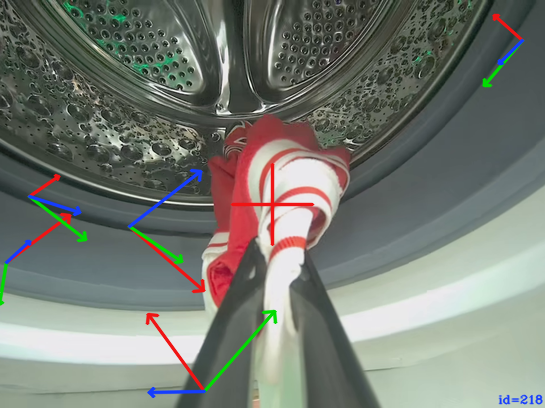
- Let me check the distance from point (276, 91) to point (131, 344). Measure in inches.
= 14.8
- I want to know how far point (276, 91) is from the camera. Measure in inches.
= 17.0
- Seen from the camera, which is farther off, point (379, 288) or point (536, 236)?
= point (379, 288)
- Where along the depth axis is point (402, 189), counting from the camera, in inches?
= 6.2
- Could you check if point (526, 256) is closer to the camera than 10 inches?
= yes
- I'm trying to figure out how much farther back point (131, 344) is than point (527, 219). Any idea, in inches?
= 3.0
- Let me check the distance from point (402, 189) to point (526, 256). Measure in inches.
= 3.2
